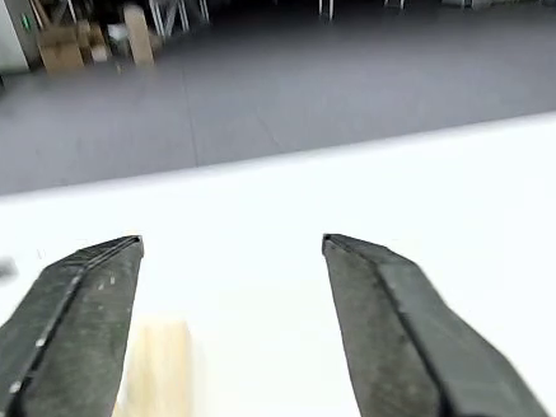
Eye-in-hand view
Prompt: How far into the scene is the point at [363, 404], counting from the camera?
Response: Its depth is about 7.7 cm.

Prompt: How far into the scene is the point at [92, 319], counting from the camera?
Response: Depth: 6.8 cm.

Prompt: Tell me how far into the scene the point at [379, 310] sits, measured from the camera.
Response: It's about 7.0 cm away.

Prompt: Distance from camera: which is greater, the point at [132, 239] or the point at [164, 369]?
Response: The point at [164, 369] is the more distant one.

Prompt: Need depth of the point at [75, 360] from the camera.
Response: 6.1 cm, roughly.

